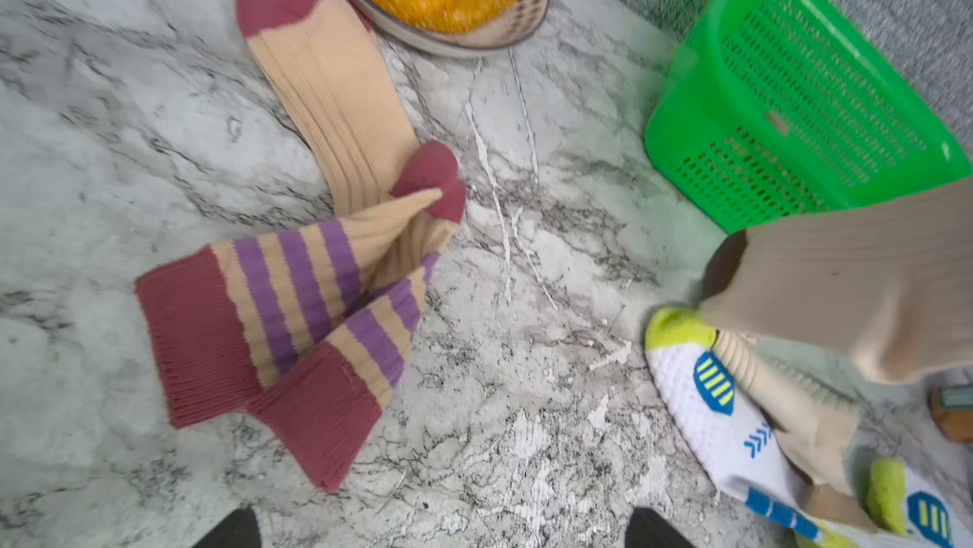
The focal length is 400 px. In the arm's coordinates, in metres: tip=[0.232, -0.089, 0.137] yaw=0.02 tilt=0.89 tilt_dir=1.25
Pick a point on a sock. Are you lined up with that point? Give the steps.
Sock: at (869, 283)
Going straight down, the gripper lands at: (342, 491)
Gap right in the image ~ 0.241 m
Gap up in the image ~ 0.095 m
Image right, in the arm's axes = (cos(yaw), sin(yaw)) = (cos(0.02), sin(0.02)) = (1.000, 0.020)
Image up, in the arm's axes = (-sin(yaw), cos(yaw)) = (-0.020, 1.000)
Move = gap right * image right + gap up * image up = 0.241 * (1.000, 0.020) + 0.095 * (-0.020, 1.000) = (0.239, 0.100) m
Goal = tip + move = (0.232, -0.089) + (0.239, 0.100) = (0.471, 0.011) m
Length of the move = sqrt(0.239**2 + 0.100**2) = 0.259 m
Lined up (within 0.02 m)? 0.259 >= 0.02, so no
